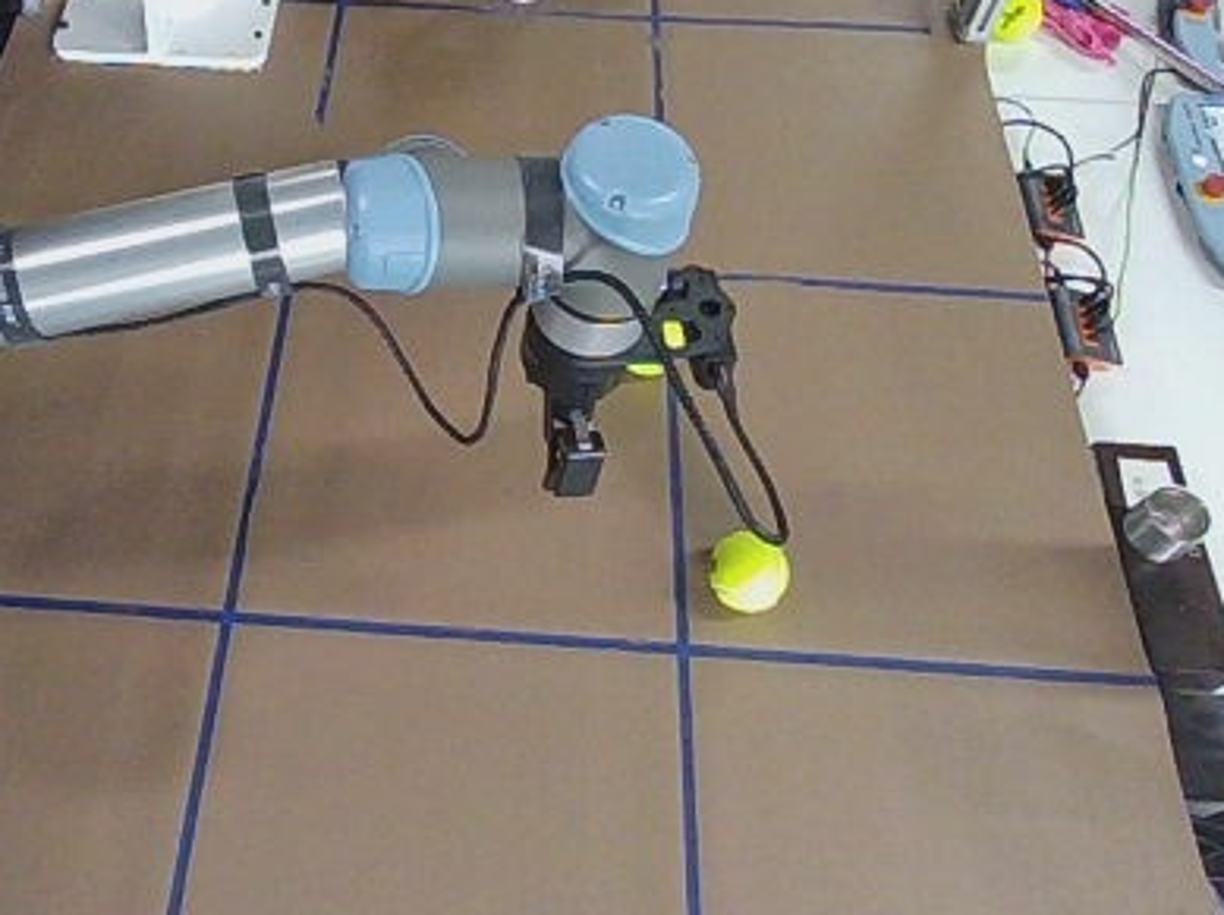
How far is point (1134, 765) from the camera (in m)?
0.948
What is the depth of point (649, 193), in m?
0.611
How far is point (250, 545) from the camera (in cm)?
106.0
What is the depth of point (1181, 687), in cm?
106.3
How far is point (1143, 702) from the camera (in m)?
0.974
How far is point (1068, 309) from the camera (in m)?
1.291
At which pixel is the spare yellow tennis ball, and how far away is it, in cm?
(1017, 17), 155.1 cm
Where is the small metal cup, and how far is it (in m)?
(1162, 526), 1.077 m
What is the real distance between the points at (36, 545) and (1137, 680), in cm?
96.7
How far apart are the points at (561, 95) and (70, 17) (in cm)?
61.7
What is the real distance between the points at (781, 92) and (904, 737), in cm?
74.3
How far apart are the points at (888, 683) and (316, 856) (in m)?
0.496
